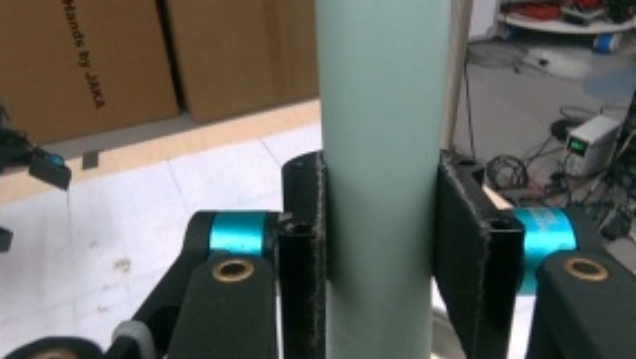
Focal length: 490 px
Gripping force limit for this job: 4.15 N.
[request] I'd like the distance from the camera to the point located at (380,130).
[reply] ~0.09 m
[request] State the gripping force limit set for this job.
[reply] 4.15 N
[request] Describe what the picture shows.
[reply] A black gripper with shiny blue parts holds a smooth, pale green upright object above a white surface, with cardboard boxes and a clutter of cables in the background.
[request] Give an estimate of the distance between the spot at (378,295) and the spot at (628,5).
[reply] ~3.05 m
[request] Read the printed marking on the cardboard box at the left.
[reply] The visible dark lettering on the box reads "Hands by JAKA".
[request] From this vantage point, how far off is the spot at (275,96)?
[reply] ~2.13 m
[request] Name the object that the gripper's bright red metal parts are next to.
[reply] The gripper's metal parts are blue, not red; they're beside its black jaws.
[request] How far away does the spot at (378,295) sit from the point where this was shot?
[reply] ~0.10 m
